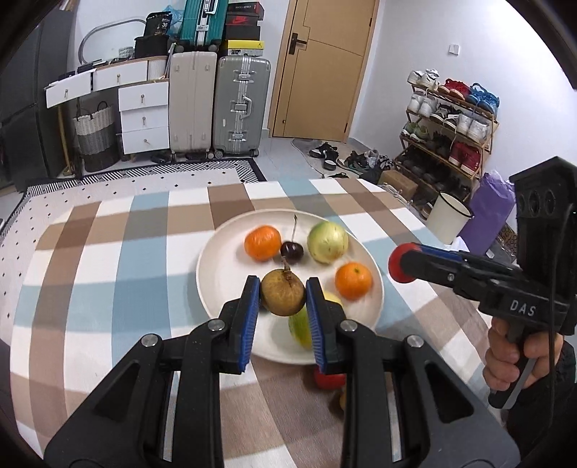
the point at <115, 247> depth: 0.3m
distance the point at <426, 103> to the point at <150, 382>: 2.0m
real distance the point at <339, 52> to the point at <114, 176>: 2.5m
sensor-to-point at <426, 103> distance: 1.3m
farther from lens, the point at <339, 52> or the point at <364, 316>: the point at <339, 52>
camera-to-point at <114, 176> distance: 1.3m
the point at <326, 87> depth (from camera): 2.1m
